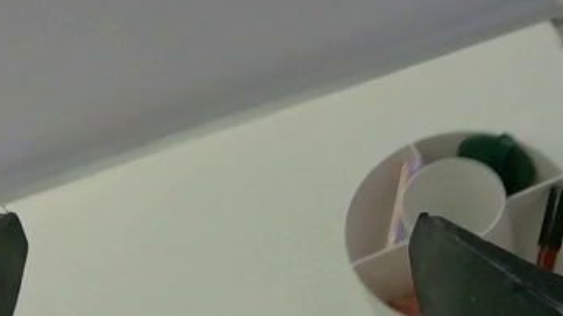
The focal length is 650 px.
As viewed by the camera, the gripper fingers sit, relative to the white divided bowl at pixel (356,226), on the left.
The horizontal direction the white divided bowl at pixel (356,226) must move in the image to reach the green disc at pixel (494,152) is right.
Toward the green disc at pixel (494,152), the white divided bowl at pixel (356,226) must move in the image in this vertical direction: up.
